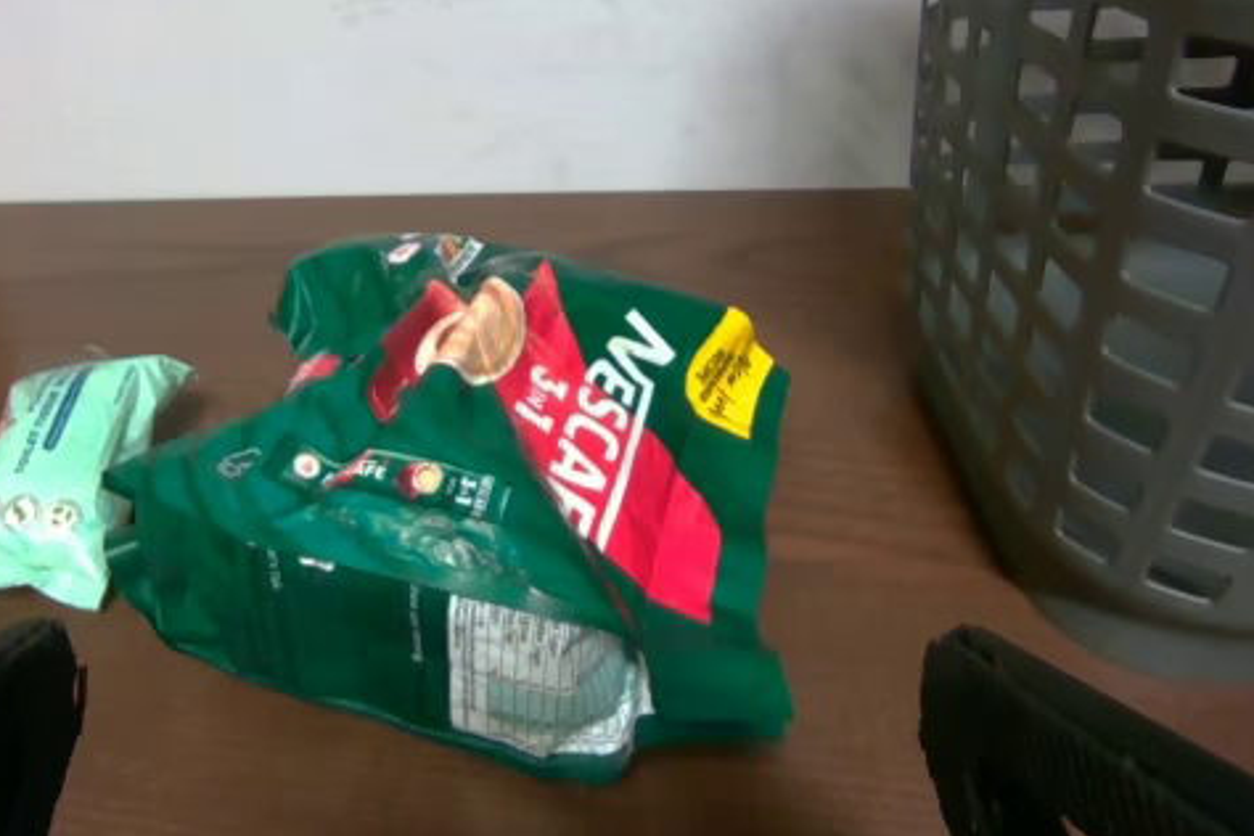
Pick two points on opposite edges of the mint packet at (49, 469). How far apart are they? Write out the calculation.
Physical size: about 9.9 cm
Edges: (3, 586), (93, 362)
Size in the image = sqrt((93 - 3)^2 + (586 - 362)^2) = 241 px
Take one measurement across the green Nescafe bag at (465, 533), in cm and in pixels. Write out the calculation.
Physical size: about 18.0 cm
Edges: (410, 728), (544, 254)
Size in the image = sqrt((544 - 410)^2 + (728 - 254)^2) = 493 px
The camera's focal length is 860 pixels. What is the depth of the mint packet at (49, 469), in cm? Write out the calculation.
Distance = focal length * physical size / size in the image = 860 * 9.9 / 241 = 35.3 cm
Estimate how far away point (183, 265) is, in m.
0.566
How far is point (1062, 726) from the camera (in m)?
0.070
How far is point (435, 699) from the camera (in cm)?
25.2
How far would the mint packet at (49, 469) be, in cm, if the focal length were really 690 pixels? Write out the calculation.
Distance = focal length * physical size / size in the image = 690 * 9.9 / 241 = 28.3 cm
